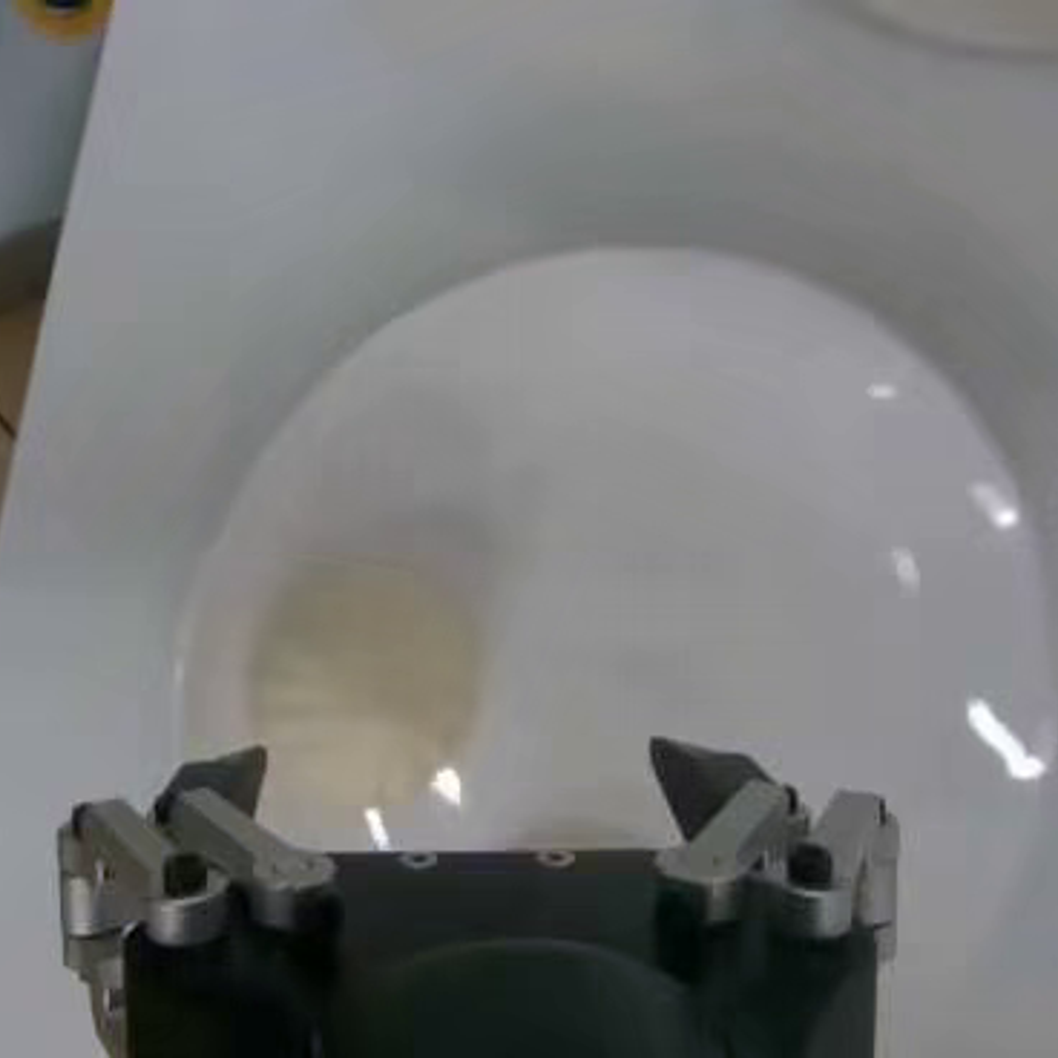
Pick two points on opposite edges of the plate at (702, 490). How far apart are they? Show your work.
Real size ≈ 29.4 cm
Edge pixels: (242, 494), (1047, 662)
Size in pixels = sqrt((1047 - 242)^2 + (662 - 494)^2) = 822 px
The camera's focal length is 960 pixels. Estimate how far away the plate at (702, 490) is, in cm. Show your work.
Depth = focal length * real size / size in pixels = 960 * 29.4 / 822 = 34.3 cm
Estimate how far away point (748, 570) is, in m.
0.340
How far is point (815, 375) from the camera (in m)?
0.325
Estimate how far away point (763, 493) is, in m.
0.336
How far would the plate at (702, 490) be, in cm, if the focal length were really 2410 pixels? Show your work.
Depth = focal length * real size / size in pixels = 2410 * 29.4 / 822 = 86.2 cm
